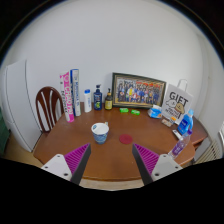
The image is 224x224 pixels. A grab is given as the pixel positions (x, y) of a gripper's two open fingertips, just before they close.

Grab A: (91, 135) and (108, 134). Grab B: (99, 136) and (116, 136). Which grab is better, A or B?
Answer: A

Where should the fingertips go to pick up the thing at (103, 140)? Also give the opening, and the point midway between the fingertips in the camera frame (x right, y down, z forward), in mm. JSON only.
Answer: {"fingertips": [[91, 135], [108, 137]], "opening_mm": 90, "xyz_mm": [-68, 132, 446]}

